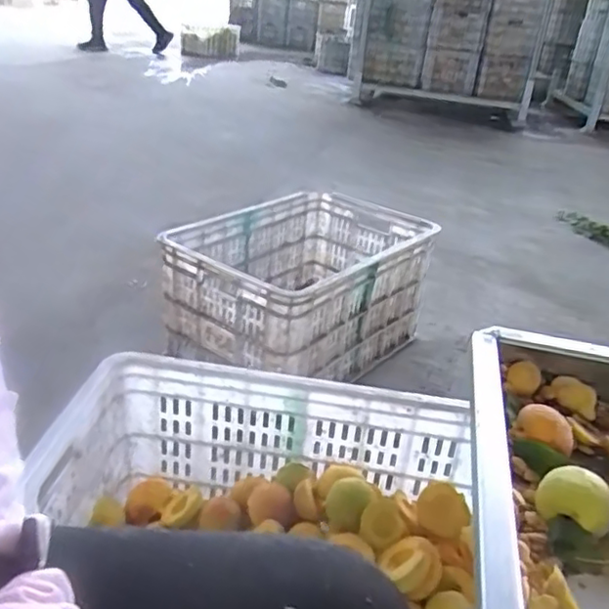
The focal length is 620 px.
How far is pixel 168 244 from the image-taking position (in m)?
1.207

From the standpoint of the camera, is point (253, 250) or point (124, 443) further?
point (253, 250)

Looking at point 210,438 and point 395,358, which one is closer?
point 210,438

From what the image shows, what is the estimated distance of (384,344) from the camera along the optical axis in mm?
1413

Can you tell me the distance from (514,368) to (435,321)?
3.355ft

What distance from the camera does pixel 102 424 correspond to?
0.797 metres

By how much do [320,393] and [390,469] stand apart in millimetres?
157

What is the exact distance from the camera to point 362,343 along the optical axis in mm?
1321

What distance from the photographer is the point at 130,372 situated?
0.825 meters

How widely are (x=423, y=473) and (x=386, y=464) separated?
0.168ft

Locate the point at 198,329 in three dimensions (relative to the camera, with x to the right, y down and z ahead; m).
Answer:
(-0.210, 0.050, 1.233)

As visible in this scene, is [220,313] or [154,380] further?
[220,313]

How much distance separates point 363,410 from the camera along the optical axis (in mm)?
812

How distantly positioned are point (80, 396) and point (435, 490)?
1.524 ft

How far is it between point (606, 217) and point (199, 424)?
2.159 m

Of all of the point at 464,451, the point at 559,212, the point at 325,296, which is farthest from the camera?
the point at 559,212

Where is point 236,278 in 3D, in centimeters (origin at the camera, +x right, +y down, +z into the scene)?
(-12.0, -4.6, 108.6)

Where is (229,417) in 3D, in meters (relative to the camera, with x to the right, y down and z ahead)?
(-0.103, 0.154, 0.854)

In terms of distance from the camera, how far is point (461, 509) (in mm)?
812

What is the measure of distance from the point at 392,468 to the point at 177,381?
31.5 centimetres

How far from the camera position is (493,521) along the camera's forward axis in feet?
1.279

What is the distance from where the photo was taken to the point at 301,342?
111.6 cm

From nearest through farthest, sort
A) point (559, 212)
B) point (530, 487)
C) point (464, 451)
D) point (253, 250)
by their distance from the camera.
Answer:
point (530, 487) → point (464, 451) → point (253, 250) → point (559, 212)
